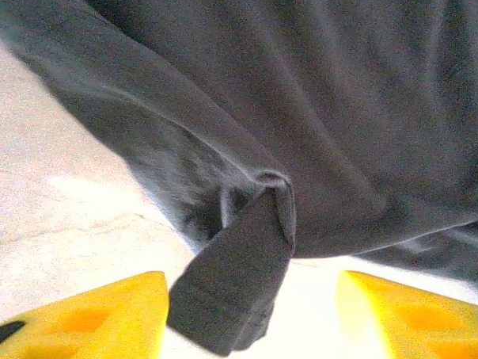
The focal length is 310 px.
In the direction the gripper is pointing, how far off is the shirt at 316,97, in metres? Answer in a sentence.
The remaining forward travel before the fingers are even with the shirt at 316,97 is 0.128 m.
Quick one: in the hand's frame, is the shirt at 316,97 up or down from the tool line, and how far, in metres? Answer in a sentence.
The up/down offset of the shirt at 316,97 from the tool axis, in the tool frame, is 0.027 m up.
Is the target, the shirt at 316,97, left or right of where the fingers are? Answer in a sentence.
To reach the shirt at 316,97, the hand has to go right.
